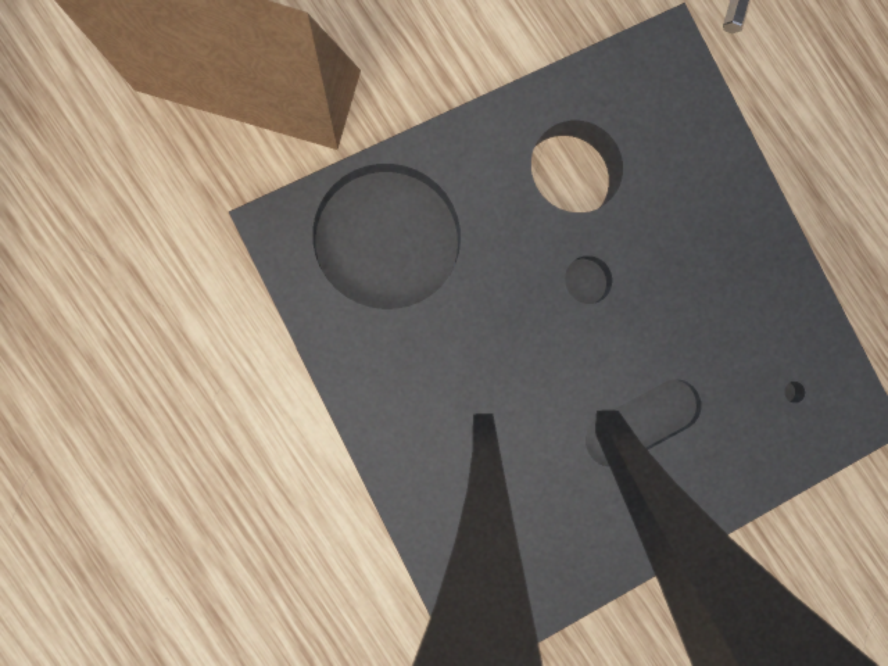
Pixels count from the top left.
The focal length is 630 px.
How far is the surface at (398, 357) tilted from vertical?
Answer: Around 90 deg
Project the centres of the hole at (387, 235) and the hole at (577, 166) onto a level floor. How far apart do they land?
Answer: Around 2.7 in
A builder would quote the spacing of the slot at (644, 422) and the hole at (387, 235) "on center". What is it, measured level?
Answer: Around 4.2 in
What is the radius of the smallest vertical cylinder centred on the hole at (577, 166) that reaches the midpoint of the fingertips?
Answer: Around 3.4 in
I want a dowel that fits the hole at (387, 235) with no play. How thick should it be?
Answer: Around 1.9 in
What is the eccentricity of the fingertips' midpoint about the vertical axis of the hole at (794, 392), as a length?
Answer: Around 3.9 in
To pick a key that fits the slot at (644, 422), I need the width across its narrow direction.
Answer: Around 0.7 in
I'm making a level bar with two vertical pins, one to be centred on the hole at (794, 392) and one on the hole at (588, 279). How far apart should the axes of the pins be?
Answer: Around 3.2 in
